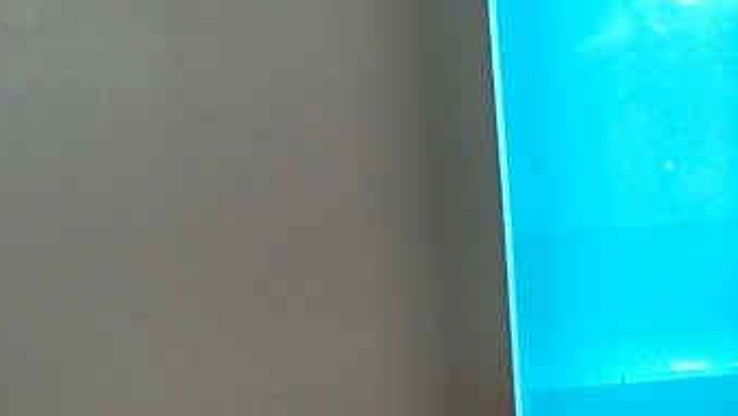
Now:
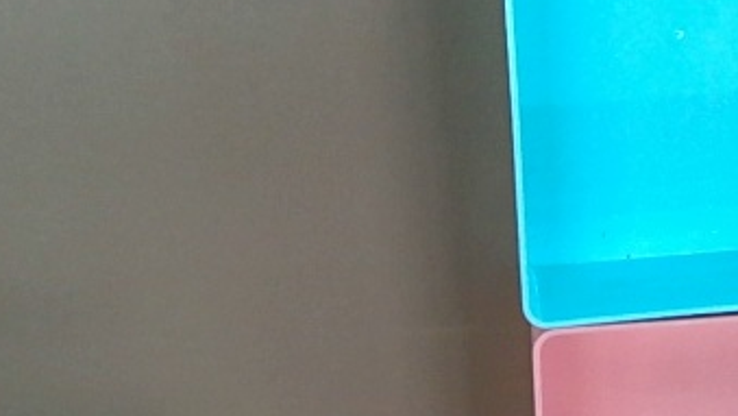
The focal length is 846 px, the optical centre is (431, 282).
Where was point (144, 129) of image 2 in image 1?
[140, 255]
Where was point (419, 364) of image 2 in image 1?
out of view
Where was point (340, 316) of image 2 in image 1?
out of view
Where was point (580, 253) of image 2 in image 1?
[574, 378]
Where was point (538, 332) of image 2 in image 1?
out of view
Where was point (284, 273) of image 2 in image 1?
[276, 397]
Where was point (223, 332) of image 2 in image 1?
out of view
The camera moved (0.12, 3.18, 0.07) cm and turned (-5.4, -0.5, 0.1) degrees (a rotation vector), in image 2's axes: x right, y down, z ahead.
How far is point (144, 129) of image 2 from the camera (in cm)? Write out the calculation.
In image 1: (140, 255)
Lens distortion: small
With the camera's turn undone = (140, 255) rotated by (5.4, 0.5, -0.1) degrees = (146, 175)
Disparity in y = 175 - 129 = 46 px
Pixels from centre = 175 - 282 = -107 px
Depth = (focal length * move down - pixels from centre * move ahead) / disparity = (846 * 3.18 - (-107) * 0.07) / 46 = (2690.28 - (-7.49)) / 46 = 2697.77 / 46 = 58.6 cm
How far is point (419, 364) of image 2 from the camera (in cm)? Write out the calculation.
In image 1: out of view, so can't triangulate
Depth by eye ~ 62.7 cm
